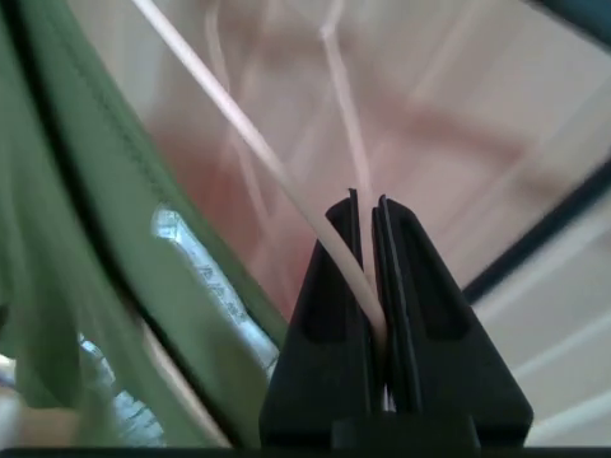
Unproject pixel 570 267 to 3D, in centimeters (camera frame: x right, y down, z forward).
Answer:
(44.6, 6.5, 66.0)

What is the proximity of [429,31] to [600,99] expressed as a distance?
21.4 cm

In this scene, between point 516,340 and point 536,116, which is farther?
point 516,340

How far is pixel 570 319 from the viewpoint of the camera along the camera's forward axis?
0.717 metres

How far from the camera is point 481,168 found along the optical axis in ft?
1.757

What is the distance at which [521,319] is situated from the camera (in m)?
0.764

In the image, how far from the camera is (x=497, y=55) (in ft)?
1.377

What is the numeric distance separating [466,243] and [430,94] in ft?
0.892

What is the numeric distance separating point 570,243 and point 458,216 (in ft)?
0.633

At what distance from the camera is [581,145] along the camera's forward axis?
491 millimetres

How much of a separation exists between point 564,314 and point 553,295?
1.89 inches

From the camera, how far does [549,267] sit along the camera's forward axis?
67.5cm

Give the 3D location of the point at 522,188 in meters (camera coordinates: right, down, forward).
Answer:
(0.303, -0.056, 0.556)

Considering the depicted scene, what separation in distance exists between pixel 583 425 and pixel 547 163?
0.716 metres

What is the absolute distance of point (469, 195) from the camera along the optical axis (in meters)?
0.573

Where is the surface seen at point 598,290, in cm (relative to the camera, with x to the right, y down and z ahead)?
(49.6, 10.5, 66.0)

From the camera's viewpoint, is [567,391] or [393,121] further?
[567,391]

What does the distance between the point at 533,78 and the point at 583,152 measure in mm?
140

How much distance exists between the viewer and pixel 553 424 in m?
0.903

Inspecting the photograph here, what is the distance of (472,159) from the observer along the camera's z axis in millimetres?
526
